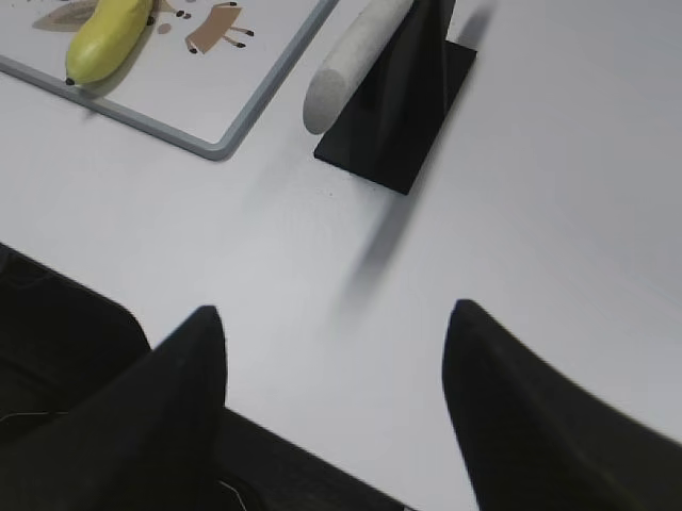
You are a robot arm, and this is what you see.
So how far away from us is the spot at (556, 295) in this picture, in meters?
Roughly 0.351 m.
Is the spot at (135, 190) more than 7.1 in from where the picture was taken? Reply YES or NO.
YES.
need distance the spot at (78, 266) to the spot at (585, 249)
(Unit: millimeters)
Roughly 345 mm.
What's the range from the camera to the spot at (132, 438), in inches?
Roughly 2.8 in.
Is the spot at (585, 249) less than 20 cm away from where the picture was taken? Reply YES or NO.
NO.
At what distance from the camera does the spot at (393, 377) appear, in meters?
Roughly 0.323 m.
